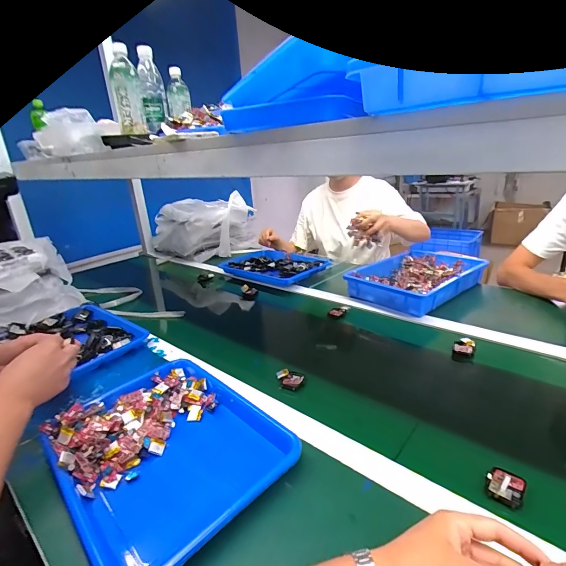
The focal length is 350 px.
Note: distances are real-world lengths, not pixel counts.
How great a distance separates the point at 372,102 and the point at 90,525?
52.3 cm

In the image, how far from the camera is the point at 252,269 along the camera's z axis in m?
1.132

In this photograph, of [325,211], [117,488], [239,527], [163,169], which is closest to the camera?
[239,527]

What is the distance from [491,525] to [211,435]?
0.359 meters

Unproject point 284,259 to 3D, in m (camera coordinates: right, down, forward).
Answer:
(0.006, -0.079, 1.176)

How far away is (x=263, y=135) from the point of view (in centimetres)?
41.4

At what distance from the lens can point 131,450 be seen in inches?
18.64

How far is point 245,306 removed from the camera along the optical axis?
1.440 metres

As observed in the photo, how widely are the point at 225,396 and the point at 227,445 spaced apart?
8.8 cm

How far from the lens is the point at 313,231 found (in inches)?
55.69

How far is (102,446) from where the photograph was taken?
476mm

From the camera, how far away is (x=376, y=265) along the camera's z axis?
101.9cm

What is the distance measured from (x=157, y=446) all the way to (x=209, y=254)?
91.6 cm

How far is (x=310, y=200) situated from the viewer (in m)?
1.395

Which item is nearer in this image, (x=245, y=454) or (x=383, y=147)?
(x=383, y=147)

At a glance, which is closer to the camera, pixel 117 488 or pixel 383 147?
pixel 383 147

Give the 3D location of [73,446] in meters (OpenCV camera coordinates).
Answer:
(-0.289, 0.225, 0.481)

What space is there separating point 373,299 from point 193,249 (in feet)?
2.431

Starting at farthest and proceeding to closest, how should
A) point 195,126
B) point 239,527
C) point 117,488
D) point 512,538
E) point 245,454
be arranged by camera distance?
point 195,126 > point 245,454 > point 117,488 > point 239,527 > point 512,538

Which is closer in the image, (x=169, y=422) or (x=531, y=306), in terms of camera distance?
(x=169, y=422)

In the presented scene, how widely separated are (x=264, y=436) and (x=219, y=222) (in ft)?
2.921

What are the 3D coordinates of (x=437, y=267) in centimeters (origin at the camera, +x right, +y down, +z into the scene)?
(45.8, -4.6, 103.9)

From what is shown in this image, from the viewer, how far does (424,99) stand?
290mm
